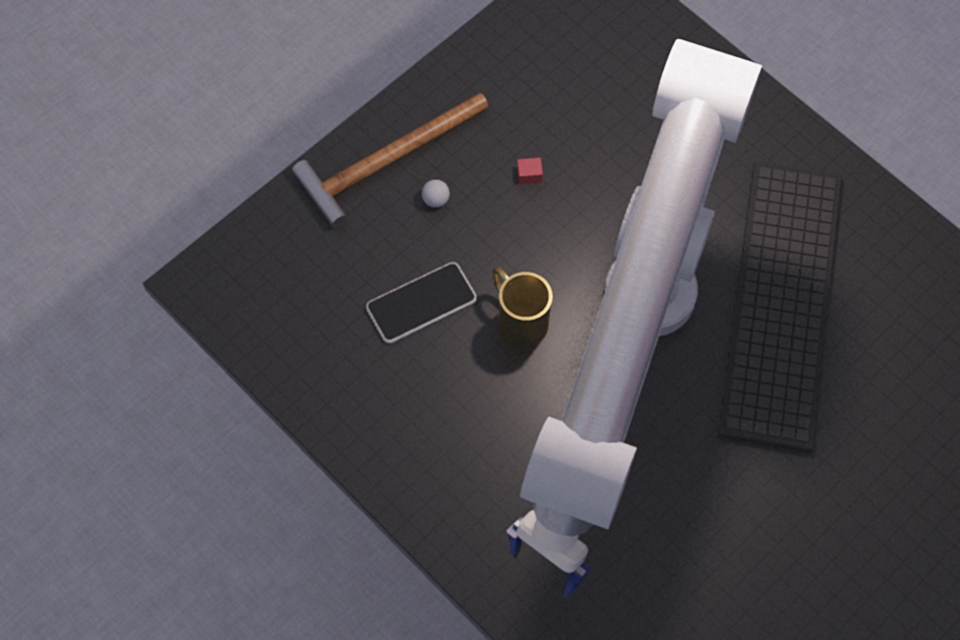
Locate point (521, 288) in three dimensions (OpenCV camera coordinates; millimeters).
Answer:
(58, -44, 2266)

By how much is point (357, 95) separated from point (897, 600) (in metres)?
1.53

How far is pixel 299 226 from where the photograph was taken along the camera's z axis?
2360 mm

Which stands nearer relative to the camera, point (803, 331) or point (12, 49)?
point (803, 331)

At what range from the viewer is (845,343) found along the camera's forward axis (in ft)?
7.51

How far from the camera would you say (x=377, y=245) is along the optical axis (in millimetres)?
2348

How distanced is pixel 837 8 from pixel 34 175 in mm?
1612

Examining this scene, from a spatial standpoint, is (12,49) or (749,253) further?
(12,49)

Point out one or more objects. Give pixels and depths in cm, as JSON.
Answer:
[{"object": "mug", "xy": [523, 307], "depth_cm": 230.4}, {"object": "block", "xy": [529, 171], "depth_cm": 237.2}]

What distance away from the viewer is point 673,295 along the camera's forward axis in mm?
2253

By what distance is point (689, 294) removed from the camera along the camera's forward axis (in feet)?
7.48

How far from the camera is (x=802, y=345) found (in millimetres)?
2268

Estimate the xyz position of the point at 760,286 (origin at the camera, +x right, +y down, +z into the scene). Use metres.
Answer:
(0.398, -0.048, 2.306)

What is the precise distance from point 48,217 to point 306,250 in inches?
35.73

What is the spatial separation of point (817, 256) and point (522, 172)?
0.44 m

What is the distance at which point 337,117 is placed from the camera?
3146 millimetres

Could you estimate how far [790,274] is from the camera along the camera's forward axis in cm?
231.4
